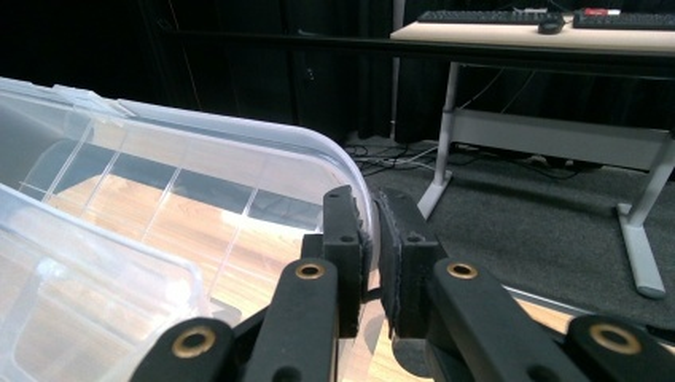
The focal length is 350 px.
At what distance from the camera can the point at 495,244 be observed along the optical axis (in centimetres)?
131.8

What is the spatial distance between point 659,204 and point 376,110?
4.534 feet

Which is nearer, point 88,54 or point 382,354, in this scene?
point 382,354

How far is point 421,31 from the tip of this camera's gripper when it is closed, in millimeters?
1049

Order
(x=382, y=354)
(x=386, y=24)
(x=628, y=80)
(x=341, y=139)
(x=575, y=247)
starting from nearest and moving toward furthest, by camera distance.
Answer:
(x=382, y=354) < (x=575, y=247) < (x=628, y=80) < (x=386, y=24) < (x=341, y=139)

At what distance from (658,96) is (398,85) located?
1.119 m

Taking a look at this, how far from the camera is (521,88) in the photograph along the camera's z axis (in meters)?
1.564

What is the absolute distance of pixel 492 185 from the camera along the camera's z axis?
1.651m

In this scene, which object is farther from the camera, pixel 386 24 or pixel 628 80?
pixel 386 24

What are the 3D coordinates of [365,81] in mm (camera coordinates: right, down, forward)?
(160, -612, 1945)

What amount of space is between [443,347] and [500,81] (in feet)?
5.706

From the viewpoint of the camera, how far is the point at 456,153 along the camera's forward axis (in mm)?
1925

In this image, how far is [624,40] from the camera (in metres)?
0.801

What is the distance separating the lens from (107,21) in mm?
1162

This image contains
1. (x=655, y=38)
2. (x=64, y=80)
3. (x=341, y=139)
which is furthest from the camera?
(x=341, y=139)

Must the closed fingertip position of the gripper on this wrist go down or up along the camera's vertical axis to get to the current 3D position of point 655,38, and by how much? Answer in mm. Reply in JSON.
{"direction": "up", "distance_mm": 358}

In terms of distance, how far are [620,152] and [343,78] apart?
1257mm

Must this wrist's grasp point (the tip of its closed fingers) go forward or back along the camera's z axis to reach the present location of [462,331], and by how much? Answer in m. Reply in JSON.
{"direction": "back", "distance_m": 0.056}

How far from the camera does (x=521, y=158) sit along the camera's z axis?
1820mm

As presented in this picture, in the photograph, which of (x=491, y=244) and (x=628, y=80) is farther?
(x=628, y=80)

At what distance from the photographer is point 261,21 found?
1308 millimetres

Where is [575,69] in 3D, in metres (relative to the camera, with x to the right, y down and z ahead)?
(0.526, -0.268, 0.756)

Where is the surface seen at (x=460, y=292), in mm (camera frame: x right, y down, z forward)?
(23, 19, 63)

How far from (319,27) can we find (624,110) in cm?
142.8

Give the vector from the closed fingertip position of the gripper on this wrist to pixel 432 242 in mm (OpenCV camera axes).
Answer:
(12, 5, -35)

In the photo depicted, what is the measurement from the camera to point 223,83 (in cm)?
148.4

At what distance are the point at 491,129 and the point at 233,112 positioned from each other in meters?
1.131
